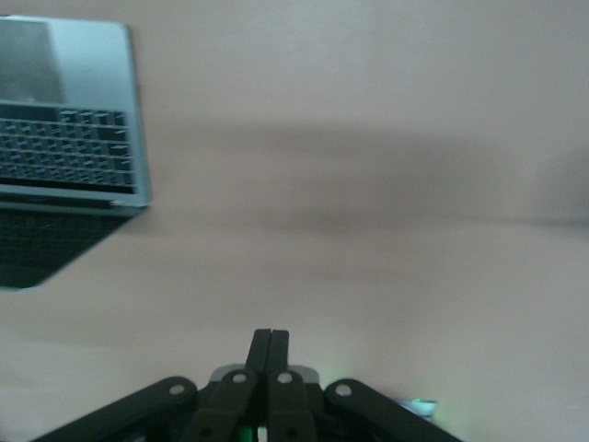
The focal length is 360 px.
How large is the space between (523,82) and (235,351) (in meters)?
0.532

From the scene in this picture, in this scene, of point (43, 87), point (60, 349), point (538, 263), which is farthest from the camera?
point (60, 349)

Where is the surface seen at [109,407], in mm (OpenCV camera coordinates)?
(-53, 53, 100)

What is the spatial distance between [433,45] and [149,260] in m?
0.449

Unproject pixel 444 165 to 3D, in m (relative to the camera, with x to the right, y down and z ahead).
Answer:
(0.177, -0.069, 0.428)

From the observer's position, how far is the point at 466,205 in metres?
0.447

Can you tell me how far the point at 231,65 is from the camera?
394 millimetres

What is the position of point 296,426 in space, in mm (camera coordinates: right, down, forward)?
(0, 50, 87)

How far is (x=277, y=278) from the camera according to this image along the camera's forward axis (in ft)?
1.667

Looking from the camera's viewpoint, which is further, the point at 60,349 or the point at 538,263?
the point at 60,349

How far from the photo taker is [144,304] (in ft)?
1.774

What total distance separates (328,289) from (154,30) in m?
0.386

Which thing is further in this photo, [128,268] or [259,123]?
[128,268]

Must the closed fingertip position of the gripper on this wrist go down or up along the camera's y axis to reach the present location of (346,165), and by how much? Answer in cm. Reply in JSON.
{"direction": "up", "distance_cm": 12.9}

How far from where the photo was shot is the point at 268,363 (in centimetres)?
12.9

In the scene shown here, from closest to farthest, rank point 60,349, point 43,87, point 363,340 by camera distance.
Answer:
point 43,87 < point 363,340 < point 60,349

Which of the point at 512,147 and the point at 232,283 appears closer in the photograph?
the point at 512,147

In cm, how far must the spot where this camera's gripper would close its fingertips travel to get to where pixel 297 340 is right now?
41.0

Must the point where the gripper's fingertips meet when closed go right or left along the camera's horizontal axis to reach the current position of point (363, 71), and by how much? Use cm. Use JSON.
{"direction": "right", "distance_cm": 8.5}

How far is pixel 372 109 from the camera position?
1.329 feet

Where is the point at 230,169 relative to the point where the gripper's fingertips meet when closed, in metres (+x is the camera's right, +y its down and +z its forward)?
(-0.072, -0.125, 0.281)

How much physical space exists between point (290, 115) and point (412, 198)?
183mm

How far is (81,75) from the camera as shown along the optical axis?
0.400 meters

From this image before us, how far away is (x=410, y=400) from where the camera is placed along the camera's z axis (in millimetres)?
596

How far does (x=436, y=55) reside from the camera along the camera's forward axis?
0.378m

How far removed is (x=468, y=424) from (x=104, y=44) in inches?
30.63

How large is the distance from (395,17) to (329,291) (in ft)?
1.144
